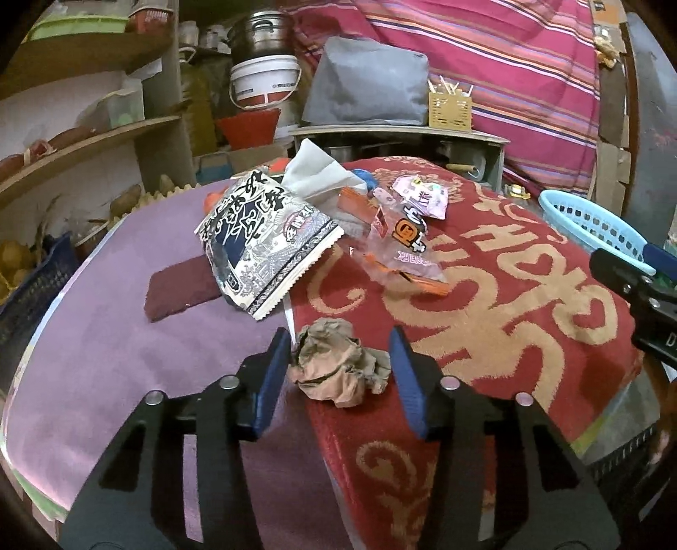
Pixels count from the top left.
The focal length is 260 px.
**Question:** How far is the spot at 488,258 located from the spot at 276,226? In centimeters, please.
**Answer:** Close to 18.5 cm.

**Question:** Are the camera and the spot at 276,226 separated by more than 30 cm? (Y/N)
**Answer:** N

**Question:** Find the depth of the spot at 230,390. In centimeters, please.
**Answer:** Close to 7.1 cm.

**Question:** Is it the spot at 488,258 or the spot at 552,335 that's farther from the camera?
**Answer:** The spot at 488,258 is the farther one.

**Question:** Please tell me the depth of the spot at 431,233 as seen from the camera. In centimeters, please.
**Answer:** Roughly 25.7 cm.

**Question:** What's the straight distance from the spot at 510,130 over to the spot at 163,238? In centimeters, please.
**Answer:** It comes to 141.0 cm.

**Question:** Tell me whether the spot at 510,130 is closer to the camera than the spot at 163,238. (Y/N)
**Answer:** N

